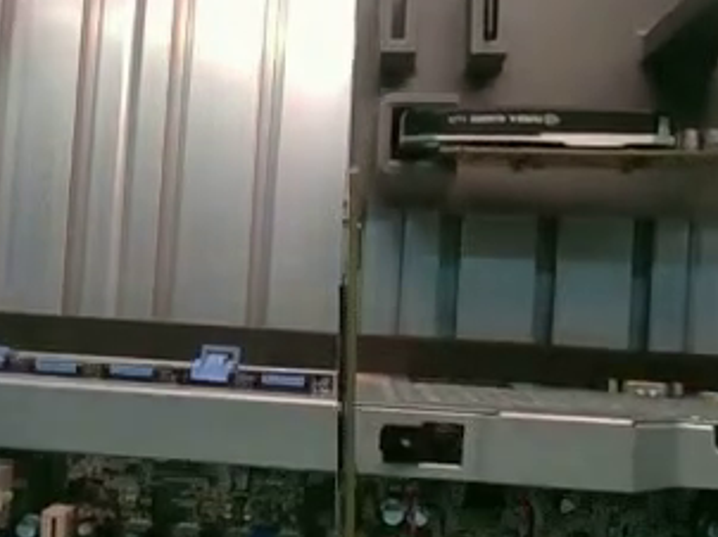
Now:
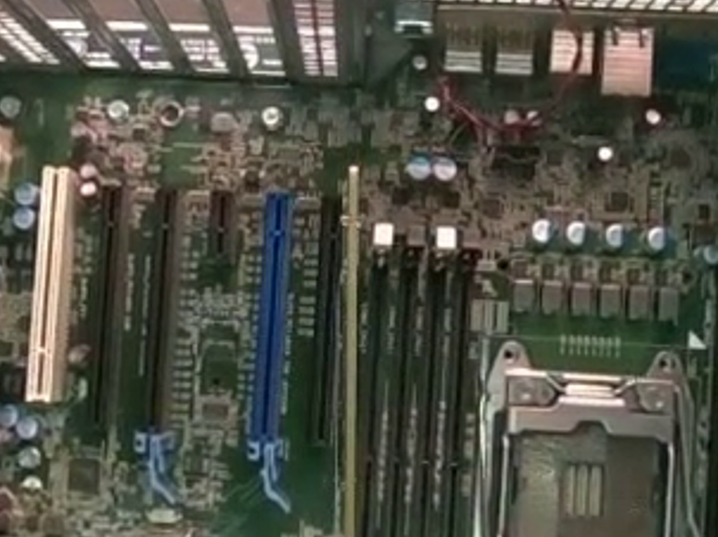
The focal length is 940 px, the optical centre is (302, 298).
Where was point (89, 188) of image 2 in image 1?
[85, 529]
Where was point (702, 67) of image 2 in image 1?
hidden
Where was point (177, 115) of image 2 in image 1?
hidden
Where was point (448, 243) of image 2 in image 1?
out of view
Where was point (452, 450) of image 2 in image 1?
out of view
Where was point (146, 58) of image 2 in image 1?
hidden
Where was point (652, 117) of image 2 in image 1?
hidden
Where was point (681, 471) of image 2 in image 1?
out of view
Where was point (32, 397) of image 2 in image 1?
out of view
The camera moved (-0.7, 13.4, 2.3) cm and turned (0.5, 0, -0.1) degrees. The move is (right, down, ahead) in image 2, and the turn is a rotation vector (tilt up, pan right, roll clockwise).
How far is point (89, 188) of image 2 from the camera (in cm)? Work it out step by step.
Same point in image 1: (85, 529)
Lens distortion: small
Corrected for the turn = (85, 529) rotated by (-0.5, 0, 0.1) degrees = (84, 537)
Shift in y = 537 − 188 = 349 px
Pixels from centre = 537 − 298 = 239 px
Depth = (focal length × move down − pixels from centre × move ahead) / shift = (940 × 13.4 − 239 × 2.3) / 349 = (12596 − 549.7) / 349 = 12046.3 / 349 = 34.5 cm
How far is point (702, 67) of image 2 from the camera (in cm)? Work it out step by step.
Same point in image 1: hidden, so can't triangulate
Estimated depth ≈ 33.7 cm
